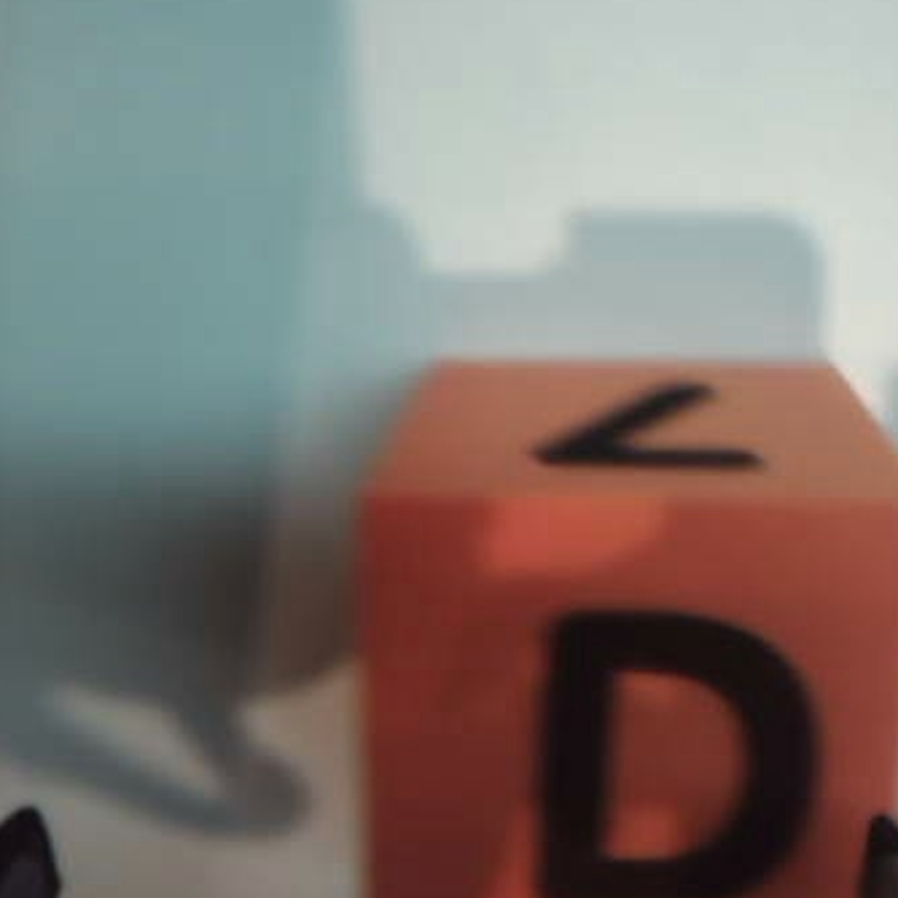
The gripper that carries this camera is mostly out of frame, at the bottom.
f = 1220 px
Compute the distance between the fingertips and the orange block at (643,668). Answer in inches. Reply in plain English.
Straight-line range from the fingertips to the orange block at (643,668): 0.9 in.
